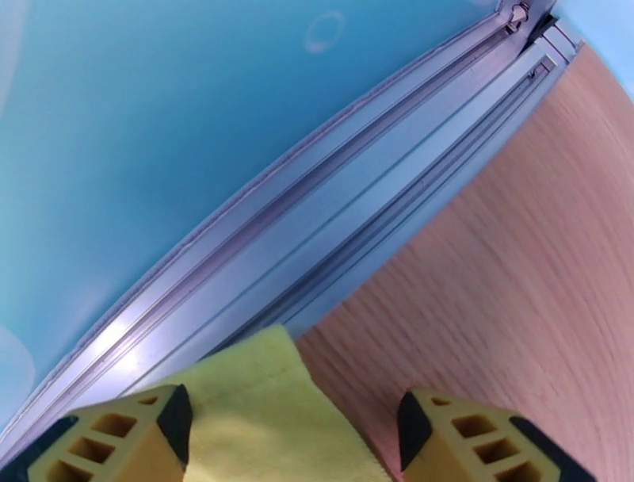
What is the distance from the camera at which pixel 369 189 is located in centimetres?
11.7

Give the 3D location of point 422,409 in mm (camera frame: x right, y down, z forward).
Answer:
(32, 42, 73)

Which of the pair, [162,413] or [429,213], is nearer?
[162,413]

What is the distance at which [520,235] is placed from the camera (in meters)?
0.10

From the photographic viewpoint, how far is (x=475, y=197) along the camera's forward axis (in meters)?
0.10

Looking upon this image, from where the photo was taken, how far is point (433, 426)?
6.6 centimetres

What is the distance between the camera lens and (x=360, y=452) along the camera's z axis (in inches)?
3.77

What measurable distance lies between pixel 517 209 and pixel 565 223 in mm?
25

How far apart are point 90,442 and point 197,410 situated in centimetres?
5.2

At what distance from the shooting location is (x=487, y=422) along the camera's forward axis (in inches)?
2.48

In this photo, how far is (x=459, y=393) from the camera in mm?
93

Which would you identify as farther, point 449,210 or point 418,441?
point 449,210

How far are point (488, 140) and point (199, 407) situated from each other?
0.15 meters

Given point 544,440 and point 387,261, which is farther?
point 387,261

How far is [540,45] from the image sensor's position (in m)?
0.11

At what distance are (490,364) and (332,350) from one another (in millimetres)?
56

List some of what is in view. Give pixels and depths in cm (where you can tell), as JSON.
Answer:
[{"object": "trousers", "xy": [261, 388], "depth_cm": 10.2}, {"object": "metal rail", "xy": [318, 197]}]

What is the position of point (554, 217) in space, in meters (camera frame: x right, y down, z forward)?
(0.097, -0.010, 0.096)
